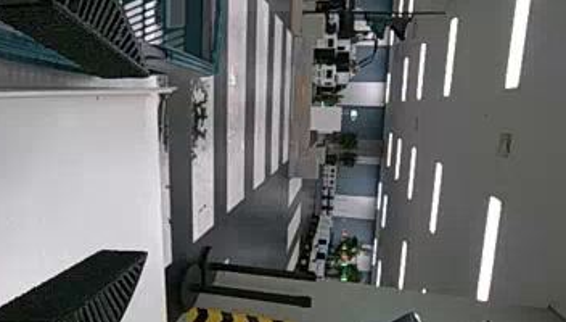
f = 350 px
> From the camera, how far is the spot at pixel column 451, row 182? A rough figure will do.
Depth: 544 cm.
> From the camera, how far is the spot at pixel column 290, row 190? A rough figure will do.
Depth: 709 cm.
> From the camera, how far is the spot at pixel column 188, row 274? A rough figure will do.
Depth: 240 cm.
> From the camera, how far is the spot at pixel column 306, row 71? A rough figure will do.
Depth: 742 cm.
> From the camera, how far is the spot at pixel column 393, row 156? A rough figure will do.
Depth: 1163 cm.
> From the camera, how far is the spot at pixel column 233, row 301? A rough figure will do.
Depth: 259 cm.
